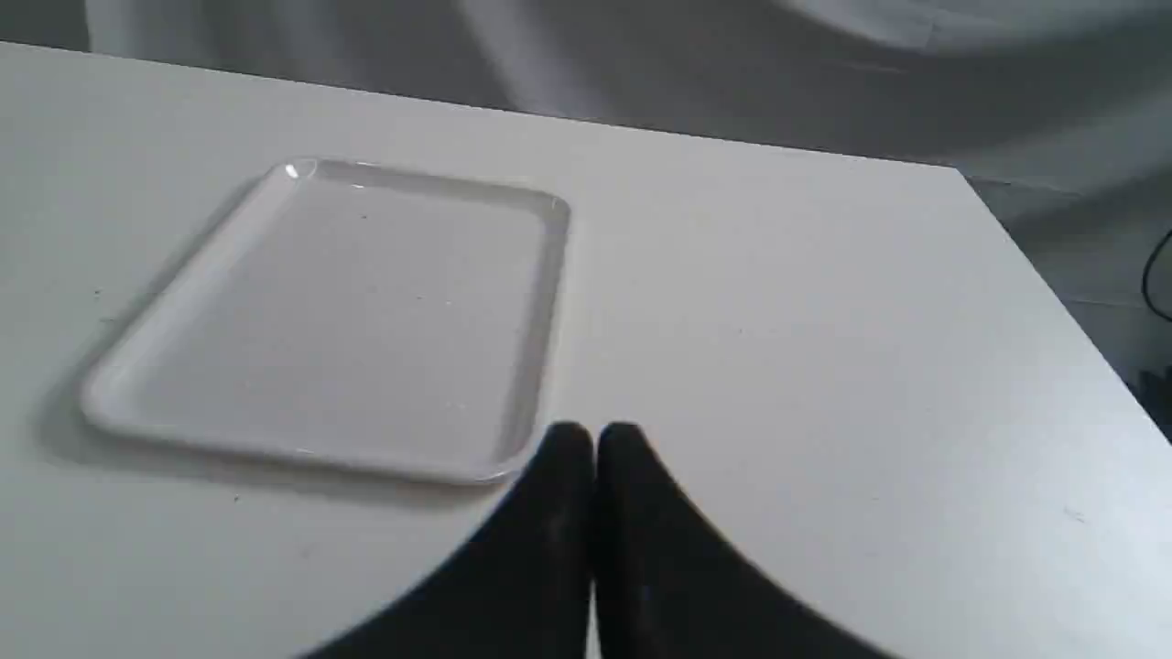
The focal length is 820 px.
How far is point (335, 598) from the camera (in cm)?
26.3
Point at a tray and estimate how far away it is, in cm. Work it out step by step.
Position in the image: (340, 341)
Opposite edges: (164, 290), (551, 342)
Span in the image = √((551 − 164)² + (342 − 290)²) = 390 px
Real span ≈ 17.8 cm
Distance from the camera = focal length × real span / span in the image = 820 × 17.8 / 390 = 37.4 cm
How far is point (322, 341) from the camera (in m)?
0.37
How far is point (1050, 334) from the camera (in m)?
0.49
